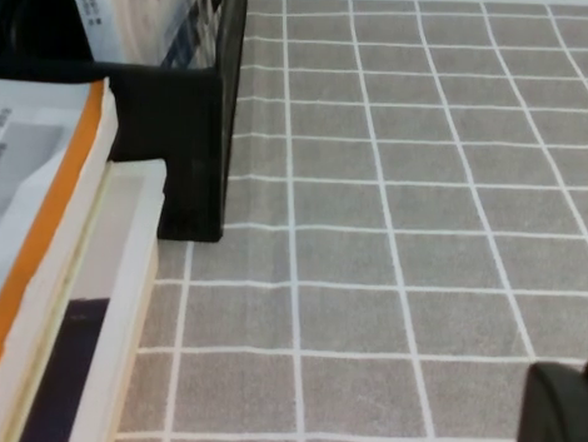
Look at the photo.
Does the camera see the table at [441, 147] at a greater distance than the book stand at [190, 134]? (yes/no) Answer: Yes.
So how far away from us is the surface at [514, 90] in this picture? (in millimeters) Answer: 490 millimeters, roughly.
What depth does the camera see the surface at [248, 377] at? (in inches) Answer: Around 12 inches.
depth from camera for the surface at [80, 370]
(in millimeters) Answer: The surface at [80, 370] sits about 244 millimeters away.
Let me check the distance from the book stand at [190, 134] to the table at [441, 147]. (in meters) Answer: Roughly 0.17 meters.
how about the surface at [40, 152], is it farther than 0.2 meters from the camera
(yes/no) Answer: Yes.
